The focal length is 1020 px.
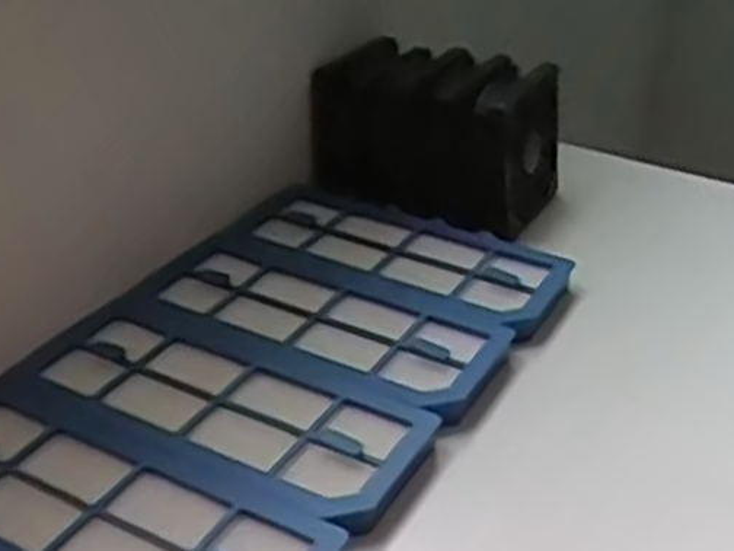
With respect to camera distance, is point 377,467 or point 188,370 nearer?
point 377,467

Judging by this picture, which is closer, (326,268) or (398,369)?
(398,369)

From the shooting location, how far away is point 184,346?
54.9 cm

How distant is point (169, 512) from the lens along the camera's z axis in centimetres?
44.6

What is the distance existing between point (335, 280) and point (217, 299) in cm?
7.1

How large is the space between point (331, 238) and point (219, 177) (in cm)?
10.2

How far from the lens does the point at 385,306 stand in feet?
1.912

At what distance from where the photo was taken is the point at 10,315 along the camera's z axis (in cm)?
51.6

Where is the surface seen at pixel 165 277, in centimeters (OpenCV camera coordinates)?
(-12.0, 0.1, 60.7)

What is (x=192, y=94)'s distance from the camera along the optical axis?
2.243 ft

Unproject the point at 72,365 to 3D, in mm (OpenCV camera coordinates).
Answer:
(-153, 47, 530)

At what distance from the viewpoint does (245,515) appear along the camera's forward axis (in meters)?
0.441

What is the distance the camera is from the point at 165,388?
522 millimetres

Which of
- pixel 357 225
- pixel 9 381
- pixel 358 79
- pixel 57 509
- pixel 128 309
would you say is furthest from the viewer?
pixel 358 79

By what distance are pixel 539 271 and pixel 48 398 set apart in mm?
296

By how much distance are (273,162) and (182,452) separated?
0.959ft

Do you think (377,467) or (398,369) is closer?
(377,467)

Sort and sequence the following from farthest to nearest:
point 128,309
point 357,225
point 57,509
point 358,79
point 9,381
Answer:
point 358,79, point 357,225, point 128,309, point 9,381, point 57,509

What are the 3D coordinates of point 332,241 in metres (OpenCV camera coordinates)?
(-0.022, -0.022, 0.662)

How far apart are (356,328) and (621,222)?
1.242ft

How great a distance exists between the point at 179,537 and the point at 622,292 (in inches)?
23.56

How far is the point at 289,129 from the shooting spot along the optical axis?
0.703 metres

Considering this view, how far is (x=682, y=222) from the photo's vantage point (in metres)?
0.819
